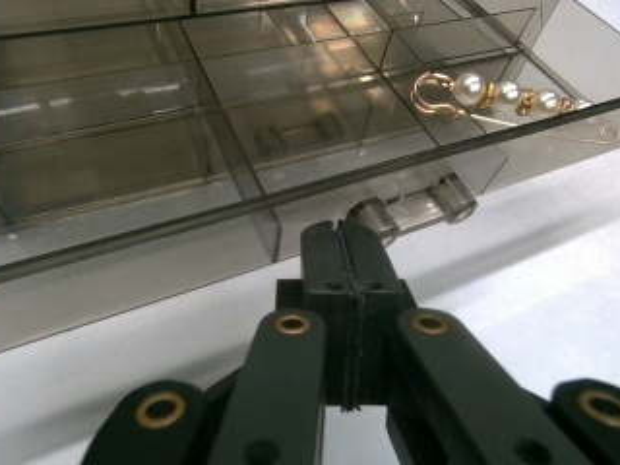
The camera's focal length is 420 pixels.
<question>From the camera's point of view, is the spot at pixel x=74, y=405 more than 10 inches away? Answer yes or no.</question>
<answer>no</answer>
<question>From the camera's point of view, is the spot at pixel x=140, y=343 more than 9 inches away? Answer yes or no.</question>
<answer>no</answer>
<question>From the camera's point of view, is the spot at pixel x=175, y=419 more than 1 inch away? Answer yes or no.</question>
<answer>yes</answer>
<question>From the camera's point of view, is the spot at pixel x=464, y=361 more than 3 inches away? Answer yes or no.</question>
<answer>no</answer>
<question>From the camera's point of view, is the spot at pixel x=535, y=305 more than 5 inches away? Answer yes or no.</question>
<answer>yes</answer>
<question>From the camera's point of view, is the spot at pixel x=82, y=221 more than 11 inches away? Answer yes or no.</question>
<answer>no</answer>
